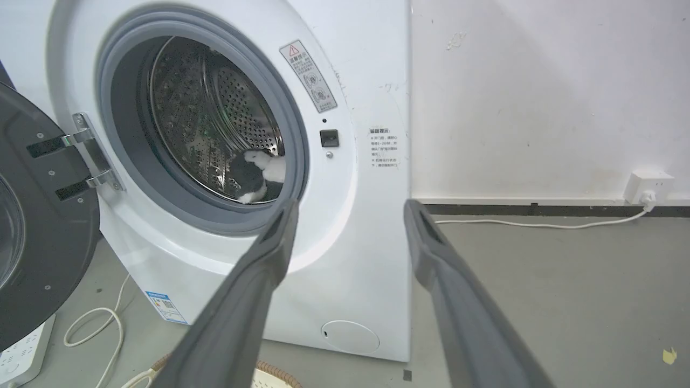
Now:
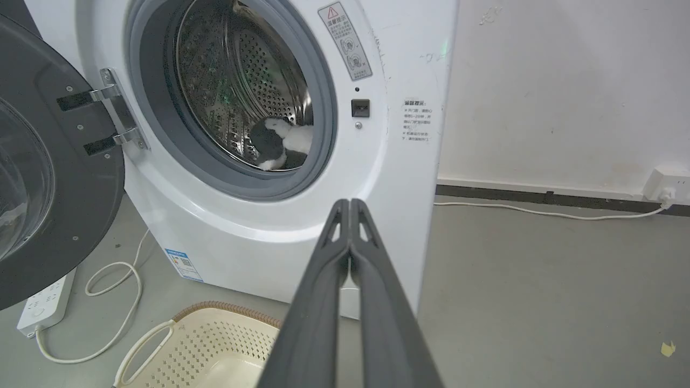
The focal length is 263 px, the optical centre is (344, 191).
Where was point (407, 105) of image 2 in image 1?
[372, 133]
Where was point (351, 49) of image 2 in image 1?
[314, 83]
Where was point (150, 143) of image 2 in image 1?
[125, 184]
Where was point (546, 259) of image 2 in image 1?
[538, 272]
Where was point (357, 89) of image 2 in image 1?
[324, 120]
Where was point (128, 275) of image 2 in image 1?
[109, 322]
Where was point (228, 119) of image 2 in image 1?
[209, 154]
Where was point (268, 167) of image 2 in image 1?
[247, 200]
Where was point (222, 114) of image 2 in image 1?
[203, 149]
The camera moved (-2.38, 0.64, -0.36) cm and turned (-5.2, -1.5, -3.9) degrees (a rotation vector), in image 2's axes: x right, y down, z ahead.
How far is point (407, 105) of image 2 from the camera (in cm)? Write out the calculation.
In image 1: (372, 133)
Lens distortion: small
Corrected for the turn = (372, 133) rotated by (5.2, 1.5, 3.9) degrees = (385, 110)
Parallax in x = 385 − 407 = -22 px
Pixels from centre = 385 − 344 = 41 px
Depth = (focal length × move right − pixels from centre × move ahead) / parallax = (263 × (-2.38) − 41 × (-0.36)) / (-22) = (-625.94 − (-14.76)) / (-22) = -611.18 / (-22) = 27.8 cm
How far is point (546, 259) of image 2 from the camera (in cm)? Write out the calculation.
In image 1: (538, 272)
Lens distortion: small
Corrected for the turn = (538, 272) rotated by (5.2, 1.5, 3.9) degrees = (538, 261)
Parallax in x = 538 − 546 = -8 px, too small to triangulate
Estimated depth ≈ 67.8 cm
